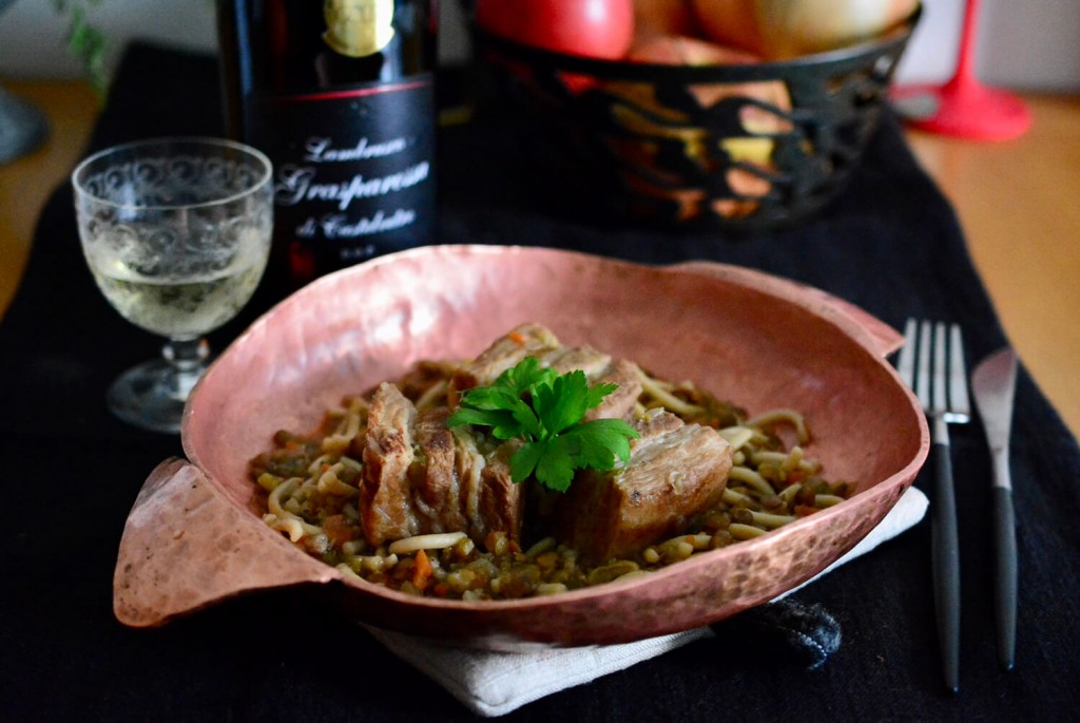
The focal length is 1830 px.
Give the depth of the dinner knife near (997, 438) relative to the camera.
Approximately 71.6 cm

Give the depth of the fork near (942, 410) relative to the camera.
Approximately 73.3 cm

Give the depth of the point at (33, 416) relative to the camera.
Approximately 73.2 cm

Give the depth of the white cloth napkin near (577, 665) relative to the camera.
Approximately 59.1 cm

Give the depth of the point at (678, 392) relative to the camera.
Approximately 71.7 cm

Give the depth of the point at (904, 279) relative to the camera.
Approximately 86.9 cm

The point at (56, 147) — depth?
Approximately 101.1 cm

